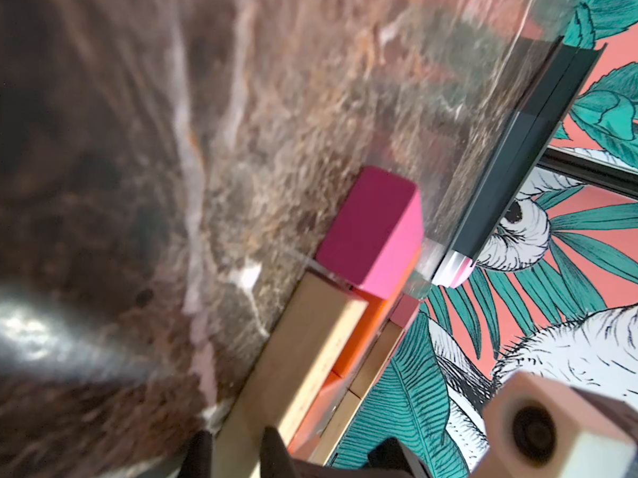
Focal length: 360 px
- The spot at pixel (633,104) — depth?
- 25.4 in
- Along the viewing direction, how far away is the spot at pixel (122,422)?
- 2.2 in
- camera to the spot at pixel (235,396) distance pls
- 3.8 in
- In three-dimensional space, how far apart are the spot at pixel (569,313) and the spot at pixel (313,83)?
- 35.2 in
- which is deeper the spot at pixel (543,390) or the spot at pixel (313,83)
- The spot at pixel (543,390)
- Give the depth of the spot at pixel (569,313) relative to the camera.
- 32.0 in
- I'd like to know the distance between the spot at pixel (543,390) and the spot at pixel (606,298).
- 30.9 in
